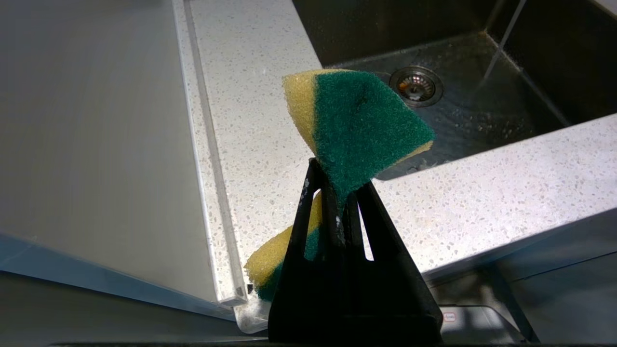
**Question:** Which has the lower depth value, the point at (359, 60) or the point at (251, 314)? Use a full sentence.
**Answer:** When the point at (359, 60) and the point at (251, 314) are compared by distance to the camera, the closer is the point at (251, 314).

